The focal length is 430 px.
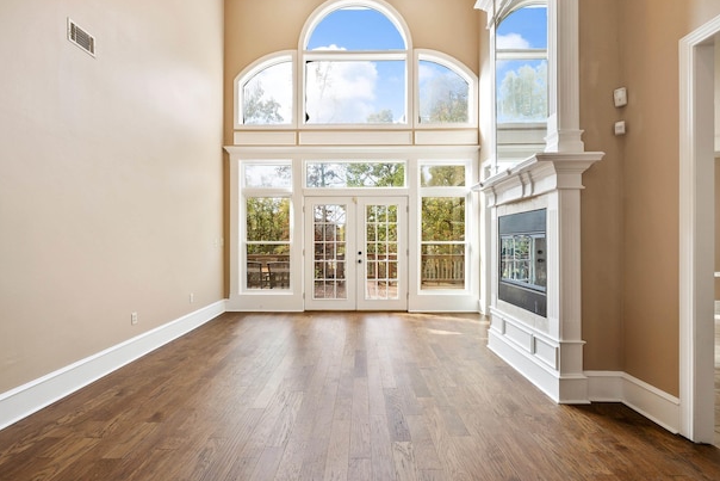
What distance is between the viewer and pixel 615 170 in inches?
128

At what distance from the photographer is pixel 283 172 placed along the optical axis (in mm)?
7457

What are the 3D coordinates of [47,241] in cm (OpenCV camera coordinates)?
(-236, 1, 322)

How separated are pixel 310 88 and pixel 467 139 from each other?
2850 millimetres

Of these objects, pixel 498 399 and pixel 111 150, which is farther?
pixel 111 150

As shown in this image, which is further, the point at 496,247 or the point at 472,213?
the point at 472,213

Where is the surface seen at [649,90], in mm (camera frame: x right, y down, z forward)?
(2000, -1040, 2957)

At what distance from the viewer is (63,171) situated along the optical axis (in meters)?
3.42

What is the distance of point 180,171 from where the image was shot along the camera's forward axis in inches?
220

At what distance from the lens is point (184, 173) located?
225 inches

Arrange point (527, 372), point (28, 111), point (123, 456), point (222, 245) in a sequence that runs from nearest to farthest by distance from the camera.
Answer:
point (123, 456), point (28, 111), point (527, 372), point (222, 245)

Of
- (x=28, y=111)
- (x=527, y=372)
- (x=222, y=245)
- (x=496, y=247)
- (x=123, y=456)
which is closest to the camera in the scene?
(x=123, y=456)

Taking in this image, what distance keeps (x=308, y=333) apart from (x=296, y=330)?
296 mm

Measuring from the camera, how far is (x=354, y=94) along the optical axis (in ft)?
24.3

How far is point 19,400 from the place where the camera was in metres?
2.93

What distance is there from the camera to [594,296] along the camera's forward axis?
3.28 m

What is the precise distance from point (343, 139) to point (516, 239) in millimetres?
3961

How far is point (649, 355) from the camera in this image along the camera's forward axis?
296 centimetres

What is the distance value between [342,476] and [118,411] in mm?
1858

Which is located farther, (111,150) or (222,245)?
(222,245)

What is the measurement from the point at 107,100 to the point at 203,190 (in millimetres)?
2432

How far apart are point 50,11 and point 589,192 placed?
14.4 feet

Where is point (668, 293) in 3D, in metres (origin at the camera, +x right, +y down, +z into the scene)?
(2.00, 0.34, 2.78)
